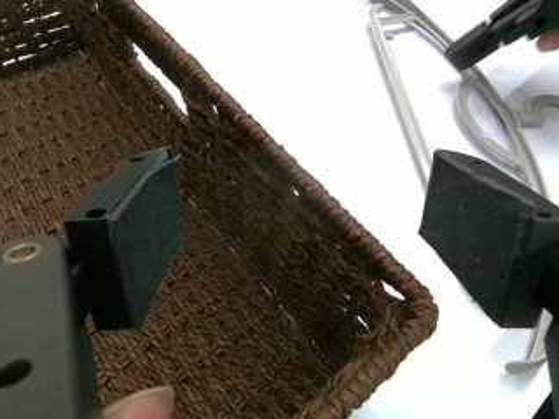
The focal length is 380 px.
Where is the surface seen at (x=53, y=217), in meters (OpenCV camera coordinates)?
(-0.151, 0.005, 0.252)

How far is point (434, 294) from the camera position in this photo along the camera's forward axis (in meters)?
0.24

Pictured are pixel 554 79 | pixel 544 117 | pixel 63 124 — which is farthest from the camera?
pixel 554 79

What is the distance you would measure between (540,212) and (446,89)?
1.080 ft

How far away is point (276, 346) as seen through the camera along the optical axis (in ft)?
0.71

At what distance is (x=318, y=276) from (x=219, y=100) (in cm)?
8.6

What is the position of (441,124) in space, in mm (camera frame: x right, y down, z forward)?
(144, -76, 337)

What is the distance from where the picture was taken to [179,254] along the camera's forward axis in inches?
9.65

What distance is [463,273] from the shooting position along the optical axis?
0.10 m

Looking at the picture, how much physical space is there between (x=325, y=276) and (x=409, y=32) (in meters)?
0.37

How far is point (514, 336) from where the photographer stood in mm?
234

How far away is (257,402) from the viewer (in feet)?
0.66

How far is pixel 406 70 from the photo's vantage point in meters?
0.38

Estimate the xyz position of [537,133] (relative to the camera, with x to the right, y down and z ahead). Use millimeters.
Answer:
(233, -69, 340)

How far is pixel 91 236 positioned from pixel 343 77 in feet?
1.09

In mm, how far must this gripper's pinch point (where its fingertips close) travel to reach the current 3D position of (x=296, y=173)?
34

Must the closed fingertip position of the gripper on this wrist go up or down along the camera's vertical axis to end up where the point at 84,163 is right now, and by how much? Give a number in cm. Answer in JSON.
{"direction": "up", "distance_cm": 3.0}

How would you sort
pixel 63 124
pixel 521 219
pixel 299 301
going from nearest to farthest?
pixel 521 219 < pixel 299 301 < pixel 63 124

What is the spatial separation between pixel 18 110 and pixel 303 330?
285 millimetres

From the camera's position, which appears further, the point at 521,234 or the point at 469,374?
the point at 469,374

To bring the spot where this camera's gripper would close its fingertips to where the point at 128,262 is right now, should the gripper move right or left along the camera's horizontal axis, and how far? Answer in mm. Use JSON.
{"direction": "left", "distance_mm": 37}

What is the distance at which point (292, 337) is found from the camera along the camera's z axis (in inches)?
8.68

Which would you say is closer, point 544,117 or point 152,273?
point 152,273

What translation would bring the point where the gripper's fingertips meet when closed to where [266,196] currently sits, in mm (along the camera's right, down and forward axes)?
(-11, -1, 62)

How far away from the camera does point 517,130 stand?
333 millimetres

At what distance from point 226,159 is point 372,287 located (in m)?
0.10
